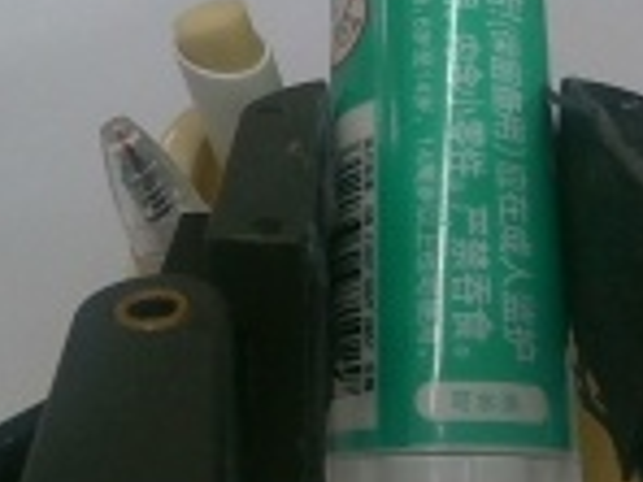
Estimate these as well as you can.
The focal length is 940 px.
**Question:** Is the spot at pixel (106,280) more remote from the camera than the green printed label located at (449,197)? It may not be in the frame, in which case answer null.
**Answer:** yes

